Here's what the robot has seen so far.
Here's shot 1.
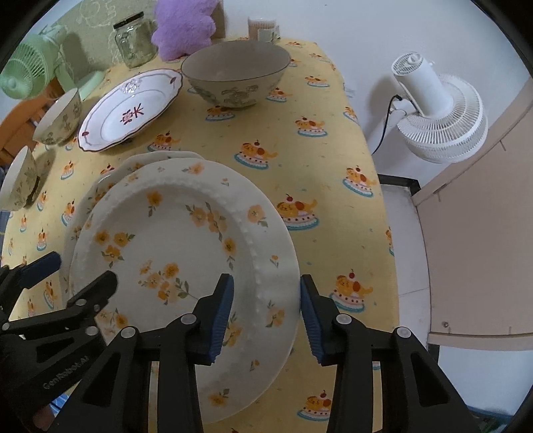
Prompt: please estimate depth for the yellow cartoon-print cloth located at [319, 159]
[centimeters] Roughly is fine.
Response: Approx. 21 cm.

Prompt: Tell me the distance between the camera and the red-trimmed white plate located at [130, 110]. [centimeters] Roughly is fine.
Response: Approx. 23 cm.

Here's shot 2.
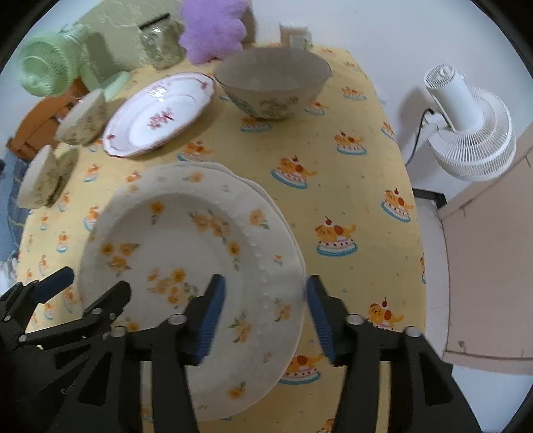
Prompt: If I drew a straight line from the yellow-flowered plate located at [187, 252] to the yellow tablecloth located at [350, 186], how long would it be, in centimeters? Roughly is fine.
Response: Approx. 16 cm.

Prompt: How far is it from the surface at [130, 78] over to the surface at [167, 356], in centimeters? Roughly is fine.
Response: Approx. 60 cm.

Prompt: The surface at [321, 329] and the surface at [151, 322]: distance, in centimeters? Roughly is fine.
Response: Approx. 14 cm.

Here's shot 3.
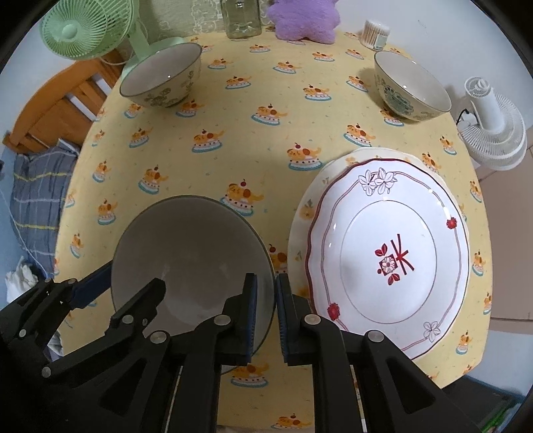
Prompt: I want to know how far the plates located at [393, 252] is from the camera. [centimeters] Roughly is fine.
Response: Approx. 16 cm.

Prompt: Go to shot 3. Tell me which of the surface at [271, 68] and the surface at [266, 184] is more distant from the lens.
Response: The surface at [271, 68].

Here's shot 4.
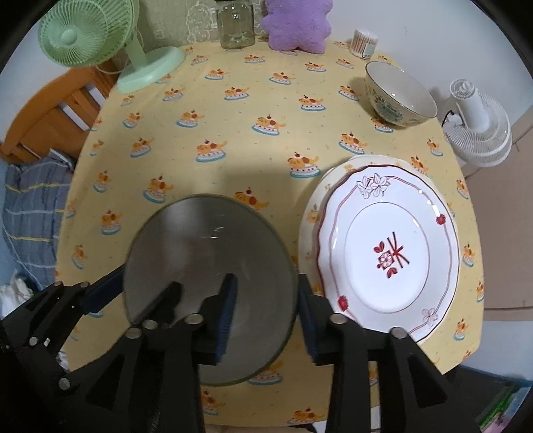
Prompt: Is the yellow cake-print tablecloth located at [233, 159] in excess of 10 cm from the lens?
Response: Yep.

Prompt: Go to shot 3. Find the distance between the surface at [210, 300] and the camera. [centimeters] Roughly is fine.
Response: Approx. 15 cm.

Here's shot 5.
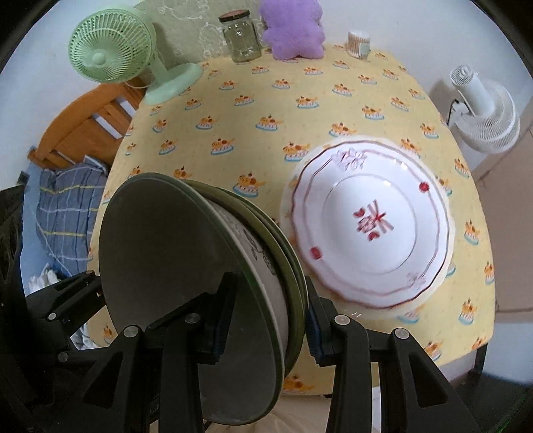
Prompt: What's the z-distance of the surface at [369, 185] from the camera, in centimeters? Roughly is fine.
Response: Approx. 21 cm.

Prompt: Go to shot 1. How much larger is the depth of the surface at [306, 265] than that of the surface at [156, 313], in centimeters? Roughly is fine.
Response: Approx. 5 cm.

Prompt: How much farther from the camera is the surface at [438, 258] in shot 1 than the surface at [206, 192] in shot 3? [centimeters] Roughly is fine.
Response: 62 cm.

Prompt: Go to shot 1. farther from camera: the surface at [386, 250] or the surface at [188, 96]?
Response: The surface at [188, 96].

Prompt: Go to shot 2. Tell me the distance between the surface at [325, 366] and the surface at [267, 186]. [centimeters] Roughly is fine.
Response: Approx. 17 cm.

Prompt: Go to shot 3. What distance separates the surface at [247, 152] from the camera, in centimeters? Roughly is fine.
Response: Approx. 22 cm.

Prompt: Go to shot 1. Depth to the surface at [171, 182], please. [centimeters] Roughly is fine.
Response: Approx. 14 cm.

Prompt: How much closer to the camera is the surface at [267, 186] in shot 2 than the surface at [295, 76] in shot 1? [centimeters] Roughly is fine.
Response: 7 cm.

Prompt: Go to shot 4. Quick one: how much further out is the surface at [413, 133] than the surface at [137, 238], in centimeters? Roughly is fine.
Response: Approx. 12 cm.

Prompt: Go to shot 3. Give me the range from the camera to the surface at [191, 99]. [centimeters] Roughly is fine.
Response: Approx. 25 cm.

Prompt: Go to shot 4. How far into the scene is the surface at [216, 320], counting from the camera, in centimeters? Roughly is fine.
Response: Approx. 8 cm.

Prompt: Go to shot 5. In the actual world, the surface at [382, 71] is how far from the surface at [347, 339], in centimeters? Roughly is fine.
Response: Approx. 53 cm.

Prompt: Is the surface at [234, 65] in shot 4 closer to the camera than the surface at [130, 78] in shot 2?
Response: Yep.

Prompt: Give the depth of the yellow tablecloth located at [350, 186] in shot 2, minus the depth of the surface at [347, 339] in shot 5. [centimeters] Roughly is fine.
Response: 13 cm.

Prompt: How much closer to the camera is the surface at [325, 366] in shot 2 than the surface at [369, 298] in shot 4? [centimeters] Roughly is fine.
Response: 3 cm.

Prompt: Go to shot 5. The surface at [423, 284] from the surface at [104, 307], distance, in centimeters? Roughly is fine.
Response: Approx. 45 cm.

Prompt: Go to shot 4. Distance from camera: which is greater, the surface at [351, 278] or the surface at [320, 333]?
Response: The surface at [351, 278].

